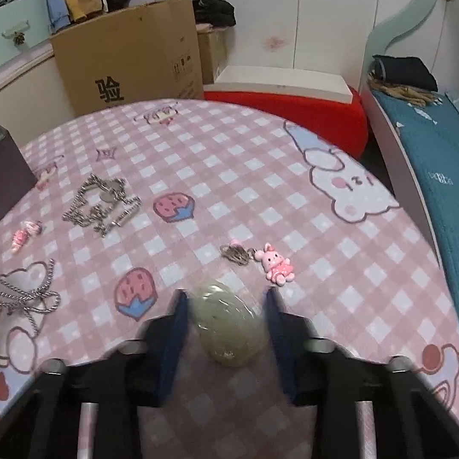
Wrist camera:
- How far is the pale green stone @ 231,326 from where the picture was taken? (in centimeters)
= 11.5
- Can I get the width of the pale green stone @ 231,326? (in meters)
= 0.029
